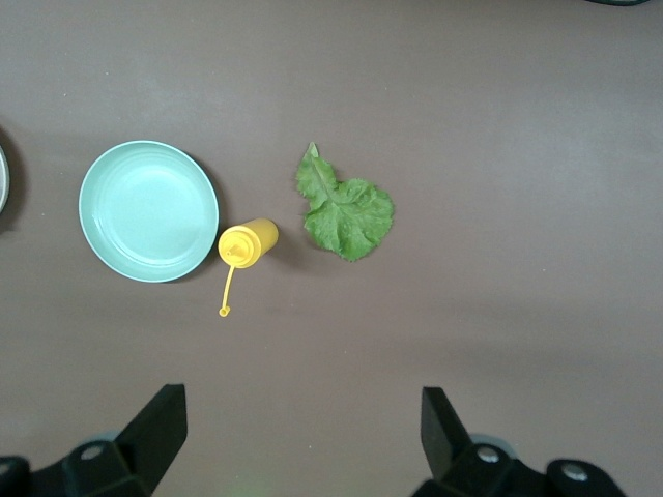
Operator: From the wrist camera's point of view, how high or low is the yellow squeeze bottle at (244, 242) relative to the gripper's aim?
A: 3.7 cm up B: 3.7 cm down
Robot: A
Operator: In the picture from the camera on the wrist, what's the up/down difference between the green lettuce leaf at (348, 220) and the gripper's direction line?
A: 5.5 cm up B: 5.5 cm down
Robot: A
Operator: how far do I still have to push forward to be even with the yellow squeeze bottle at (244, 242)
A: 27.2 cm B: 59.4 cm
Robot: A
